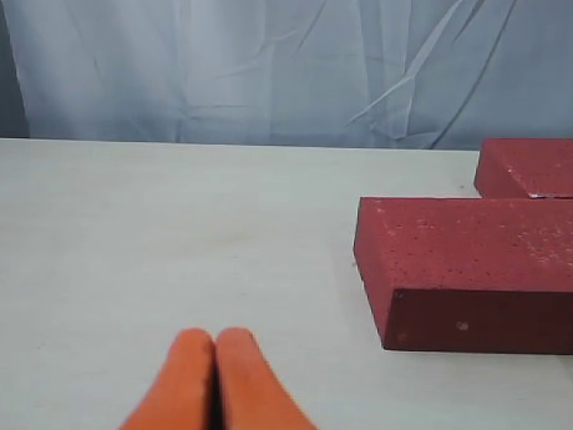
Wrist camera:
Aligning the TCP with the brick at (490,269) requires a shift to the right.
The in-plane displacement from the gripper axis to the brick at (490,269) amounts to 0.18 m right and 0.10 m down.
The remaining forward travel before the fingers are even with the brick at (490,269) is 0.25 m.
